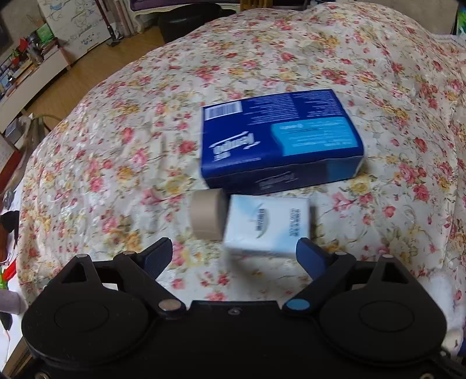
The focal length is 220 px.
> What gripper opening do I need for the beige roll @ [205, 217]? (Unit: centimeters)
3.3cm
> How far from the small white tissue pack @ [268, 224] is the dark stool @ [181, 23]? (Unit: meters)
1.157m
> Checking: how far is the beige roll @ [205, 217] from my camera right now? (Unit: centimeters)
18.1cm
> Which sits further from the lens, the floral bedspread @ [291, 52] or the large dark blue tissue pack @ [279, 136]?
the floral bedspread
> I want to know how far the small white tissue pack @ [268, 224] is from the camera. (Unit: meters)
0.175m
